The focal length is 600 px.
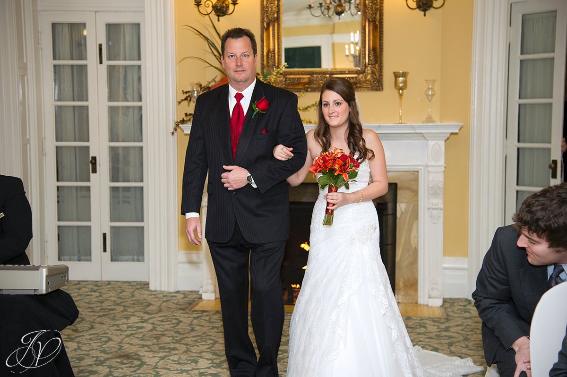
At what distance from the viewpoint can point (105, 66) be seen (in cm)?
605

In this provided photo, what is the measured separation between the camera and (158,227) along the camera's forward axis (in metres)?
5.79

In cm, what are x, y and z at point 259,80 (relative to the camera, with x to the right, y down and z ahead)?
(-13, -61, 336)

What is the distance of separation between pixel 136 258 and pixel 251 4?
2810mm

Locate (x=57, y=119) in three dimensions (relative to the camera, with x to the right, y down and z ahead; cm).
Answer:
(-235, -71, 618)

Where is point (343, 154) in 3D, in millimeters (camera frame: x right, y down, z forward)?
(308, -174, 3068)

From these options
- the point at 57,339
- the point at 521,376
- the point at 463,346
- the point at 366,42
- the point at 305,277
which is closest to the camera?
the point at 521,376

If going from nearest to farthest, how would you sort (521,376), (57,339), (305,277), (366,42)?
(521,376) < (57,339) < (305,277) < (366,42)

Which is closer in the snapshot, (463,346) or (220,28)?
(463,346)

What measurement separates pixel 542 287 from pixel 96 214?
15.8 feet

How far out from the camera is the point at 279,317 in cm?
326

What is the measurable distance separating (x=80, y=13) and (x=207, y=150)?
3510 mm

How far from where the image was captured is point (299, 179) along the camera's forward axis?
3.51m

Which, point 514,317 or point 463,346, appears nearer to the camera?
point 514,317

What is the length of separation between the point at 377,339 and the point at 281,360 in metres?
1.07

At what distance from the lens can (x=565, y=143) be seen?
5.69 m

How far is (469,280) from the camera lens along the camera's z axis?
17.9 ft

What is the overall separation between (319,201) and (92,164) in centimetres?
342

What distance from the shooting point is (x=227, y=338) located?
132 inches

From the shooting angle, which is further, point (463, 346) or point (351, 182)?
point (463, 346)

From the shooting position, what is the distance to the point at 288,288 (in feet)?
17.9

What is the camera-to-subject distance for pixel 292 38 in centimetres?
551

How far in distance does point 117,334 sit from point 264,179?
2088 mm
